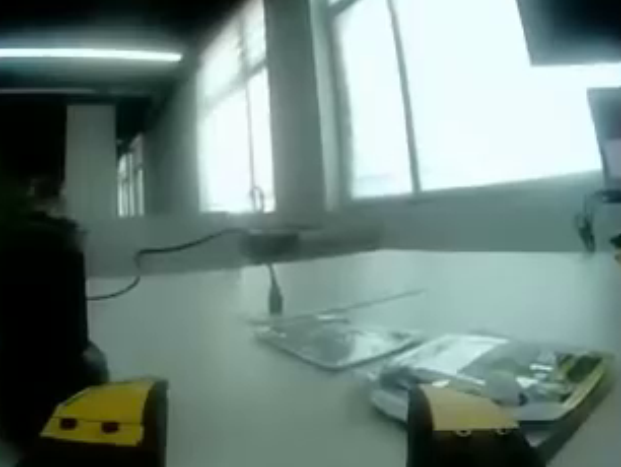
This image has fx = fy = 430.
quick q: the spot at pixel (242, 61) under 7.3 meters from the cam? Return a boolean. true
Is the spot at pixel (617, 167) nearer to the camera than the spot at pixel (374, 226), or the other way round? the spot at pixel (617, 167)
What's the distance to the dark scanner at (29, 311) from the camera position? around 0.19 meters
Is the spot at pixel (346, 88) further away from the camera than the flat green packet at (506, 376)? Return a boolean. true
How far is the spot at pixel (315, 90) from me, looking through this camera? around 2.39 meters
